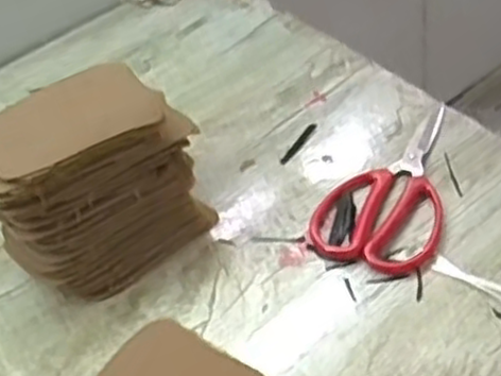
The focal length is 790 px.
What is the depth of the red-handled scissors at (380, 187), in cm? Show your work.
Edges: (304, 237), (441, 129)
True size parallel to the image plane: about 13.8 cm
Size in the image = sqrt((441 - 304)^2 + (237 - 129)^2) = 174 px
Distance from the camera = focal length * true size / size in the image = 790 * 13.8 / 174 = 62.7 cm
